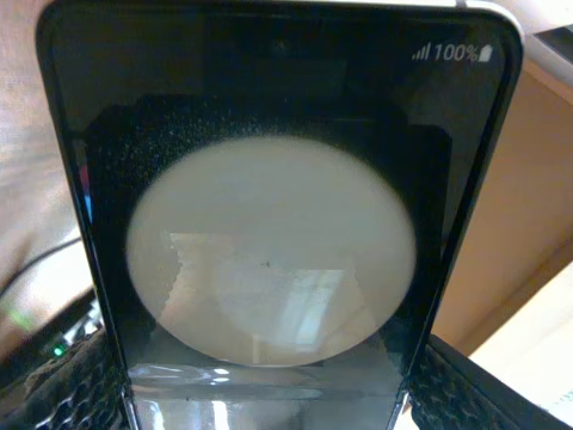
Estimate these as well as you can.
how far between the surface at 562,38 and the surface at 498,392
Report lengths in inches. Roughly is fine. About 38 in.
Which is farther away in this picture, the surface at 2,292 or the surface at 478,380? That's the surface at 2,292.
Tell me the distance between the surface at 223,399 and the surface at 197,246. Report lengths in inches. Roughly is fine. That's roughly 2 in.
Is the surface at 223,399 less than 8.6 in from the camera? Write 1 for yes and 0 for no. 1
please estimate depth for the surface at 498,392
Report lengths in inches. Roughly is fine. The surface at 498,392 sits about 3 in away.
